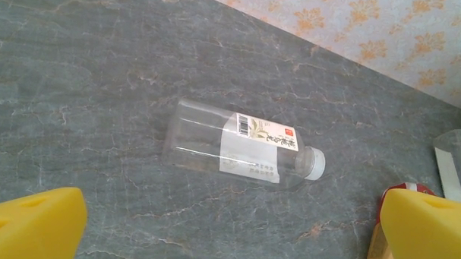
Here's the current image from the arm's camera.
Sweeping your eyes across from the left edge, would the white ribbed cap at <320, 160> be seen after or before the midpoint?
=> after
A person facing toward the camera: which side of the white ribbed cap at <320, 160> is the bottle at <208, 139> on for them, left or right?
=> right
